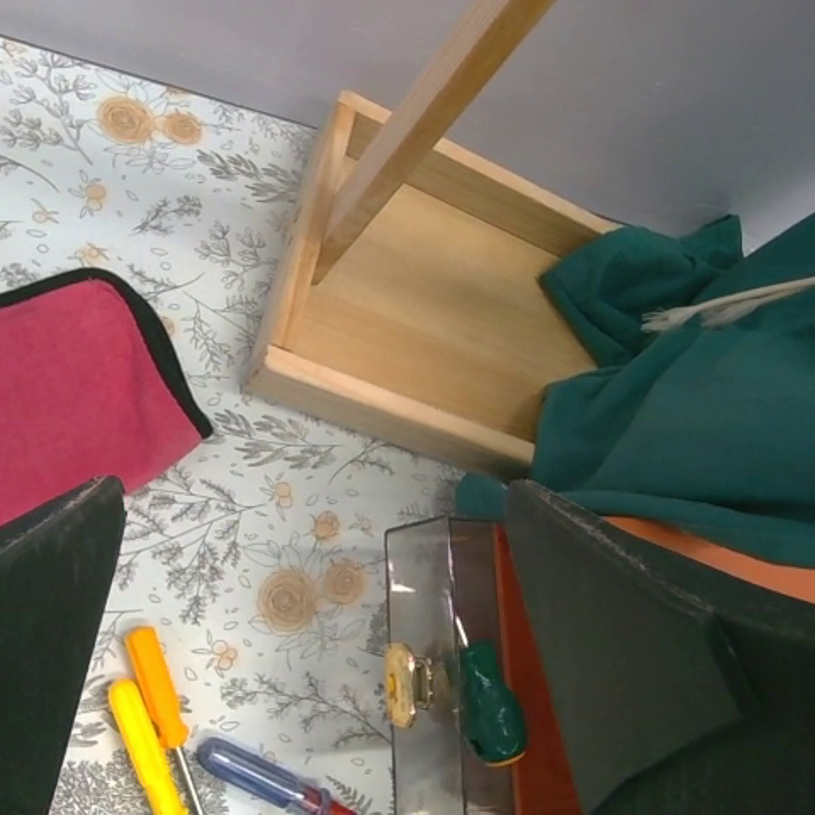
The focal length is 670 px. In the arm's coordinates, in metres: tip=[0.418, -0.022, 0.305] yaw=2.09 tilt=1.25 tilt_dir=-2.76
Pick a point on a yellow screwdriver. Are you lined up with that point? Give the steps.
Yellow screwdriver: at (141, 644)
Spot straight below the gripper: (133, 588)
Offset right in the image ≈ 0.006 m
Offset up in the image ≈ -0.031 m
Image right, in the arm's axes = (cos(yaw), sin(yaw)) = (cos(2.09), sin(2.09)) = (-0.496, 0.868)
Image up, in the arm's axes = (-sin(yaw), cos(yaw)) = (-0.868, -0.496)
Move = offset right × image right + offset up × image up = 0.006 × (-0.496, 0.868) + (-0.031) × (-0.868, -0.496) = (0.024, 0.021) m
Goal = tip + move = (0.418, -0.022) + (0.024, 0.021) = (0.442, -0.001) m
Distance to move = √(0.024² + 0.021²) = 0.032 m
Lined up (within 0.02 m)? 0.032 ≥ 0.02, so no
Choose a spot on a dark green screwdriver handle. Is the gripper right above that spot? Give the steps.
Dark green screwdriver handle: at (493, 717)
Spot straight below the gripper: (133, 588)
Offset right in the image ≈ 0.171 m
Offset up in the image ≈ -0.066 m
Image right, in the arm's axes = (cos(yaw), sin(yaw)) = (cos(2.09), sin(2.09)) = (-0.496, 0.868)
Image up, in the arm's axes = (-sin(yaw), cos(yaw)) = (-0.868, -0.496)
Move = offset right × image right + offset up × image up = 0.171 × (-0.496, 0.868) + (-0.066) × (-0.868, -0.496) = (-0.028, 0.181) m
Goal = tip + move = (0.418, -0.022) + (-0.028, 0.181) = (0.390, 0.159) m
Distance to move = √((-0.028)² + 0.181²) = 0.183 m
Lined up (within 0.02 m)? 0.183 ≥ 0.02, so no
